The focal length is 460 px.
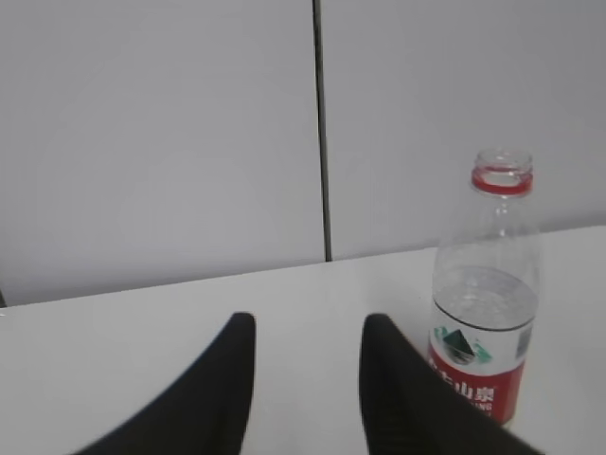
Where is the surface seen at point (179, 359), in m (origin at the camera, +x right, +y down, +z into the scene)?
(-0.115, 0.137, 0.434)

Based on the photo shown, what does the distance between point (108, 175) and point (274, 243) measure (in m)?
0.20

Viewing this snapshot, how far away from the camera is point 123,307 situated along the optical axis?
515 millimetres

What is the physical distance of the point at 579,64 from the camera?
500 mm

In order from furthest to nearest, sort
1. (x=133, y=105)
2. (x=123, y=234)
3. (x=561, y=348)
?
(x=123, y=234)
(x=133, y=105)
(x=561, y=348)

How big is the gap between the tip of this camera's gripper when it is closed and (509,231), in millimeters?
181

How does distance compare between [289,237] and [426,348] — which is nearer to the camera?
[426,348]

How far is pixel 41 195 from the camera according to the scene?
1.648 ft

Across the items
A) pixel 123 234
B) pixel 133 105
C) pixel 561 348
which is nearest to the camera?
pixel 561 348

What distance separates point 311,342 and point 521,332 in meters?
0.21

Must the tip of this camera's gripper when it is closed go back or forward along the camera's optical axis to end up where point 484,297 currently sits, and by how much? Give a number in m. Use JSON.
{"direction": "forward", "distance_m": 0.149}

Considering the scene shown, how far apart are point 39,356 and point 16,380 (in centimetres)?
3.1

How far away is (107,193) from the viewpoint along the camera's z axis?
0.51m

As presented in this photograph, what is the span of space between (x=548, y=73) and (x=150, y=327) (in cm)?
49.6

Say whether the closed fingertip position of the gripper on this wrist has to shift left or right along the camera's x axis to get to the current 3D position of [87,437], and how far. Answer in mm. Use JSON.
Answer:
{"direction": "left", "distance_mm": 170}

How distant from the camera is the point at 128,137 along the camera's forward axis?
0.48 m

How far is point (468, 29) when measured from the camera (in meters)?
0.47

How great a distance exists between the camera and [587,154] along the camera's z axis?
55.2 cm

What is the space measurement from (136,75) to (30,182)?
0.544 feet

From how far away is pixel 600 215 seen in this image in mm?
594

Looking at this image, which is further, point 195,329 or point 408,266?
point 408,266

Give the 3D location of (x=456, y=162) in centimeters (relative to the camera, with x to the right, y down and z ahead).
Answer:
(17.6, -5.7, 53.5)

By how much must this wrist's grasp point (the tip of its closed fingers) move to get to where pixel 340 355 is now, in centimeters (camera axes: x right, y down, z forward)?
(3.1, 9.8, 30.0)

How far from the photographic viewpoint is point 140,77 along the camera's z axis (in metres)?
0.46

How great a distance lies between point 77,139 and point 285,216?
23.2 centimetres

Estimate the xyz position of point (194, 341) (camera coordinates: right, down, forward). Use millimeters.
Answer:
(-105, 126, 455)

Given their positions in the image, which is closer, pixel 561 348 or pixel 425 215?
pixel 561 348
